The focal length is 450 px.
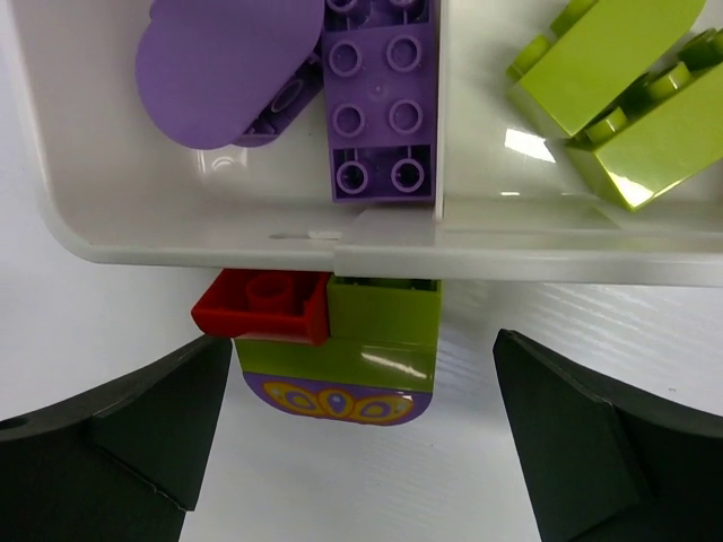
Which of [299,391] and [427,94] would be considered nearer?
[427,94]

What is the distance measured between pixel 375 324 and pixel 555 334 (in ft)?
0.24

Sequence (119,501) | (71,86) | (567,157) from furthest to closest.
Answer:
(567,157) → (71,86) → (119,501)

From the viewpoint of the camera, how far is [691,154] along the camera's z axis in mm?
106

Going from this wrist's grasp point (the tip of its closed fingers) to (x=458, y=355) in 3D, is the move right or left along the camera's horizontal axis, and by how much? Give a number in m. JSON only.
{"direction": "right", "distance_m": 0.036}

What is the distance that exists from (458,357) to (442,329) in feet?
0.04

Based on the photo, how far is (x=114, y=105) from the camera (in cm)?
13.0

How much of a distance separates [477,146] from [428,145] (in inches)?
1.01

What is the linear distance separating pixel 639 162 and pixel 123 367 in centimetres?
21.1

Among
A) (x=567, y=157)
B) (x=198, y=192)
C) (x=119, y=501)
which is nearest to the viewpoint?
(x=119, y=501)

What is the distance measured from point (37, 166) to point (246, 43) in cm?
6.2

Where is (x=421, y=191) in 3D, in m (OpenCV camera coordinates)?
(0.015, -0.025, 0.128)

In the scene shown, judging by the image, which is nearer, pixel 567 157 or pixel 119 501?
pixel 119 501

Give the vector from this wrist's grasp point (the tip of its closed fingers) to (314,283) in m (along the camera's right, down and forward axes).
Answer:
(-0.013, -0.020, -0.025)

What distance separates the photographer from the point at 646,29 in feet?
0.33

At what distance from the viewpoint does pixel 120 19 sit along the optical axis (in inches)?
4.96

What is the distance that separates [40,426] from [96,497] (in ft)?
0.05

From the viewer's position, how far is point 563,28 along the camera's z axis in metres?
0.12

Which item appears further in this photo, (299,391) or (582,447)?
(299,391)

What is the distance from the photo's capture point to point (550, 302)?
0.16 m

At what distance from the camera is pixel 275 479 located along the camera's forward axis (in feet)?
0.67

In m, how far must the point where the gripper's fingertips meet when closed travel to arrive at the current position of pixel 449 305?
0.04

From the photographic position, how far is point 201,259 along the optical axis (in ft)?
0.36

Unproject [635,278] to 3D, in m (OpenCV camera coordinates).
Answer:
(0.055, 0.000, 0.091)

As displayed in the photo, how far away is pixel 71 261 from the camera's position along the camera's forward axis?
187 millimetres

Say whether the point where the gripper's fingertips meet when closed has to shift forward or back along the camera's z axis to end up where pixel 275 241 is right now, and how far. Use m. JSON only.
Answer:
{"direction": "back", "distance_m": 0.035}

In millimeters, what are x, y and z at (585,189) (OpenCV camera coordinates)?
(69, -28, 141)
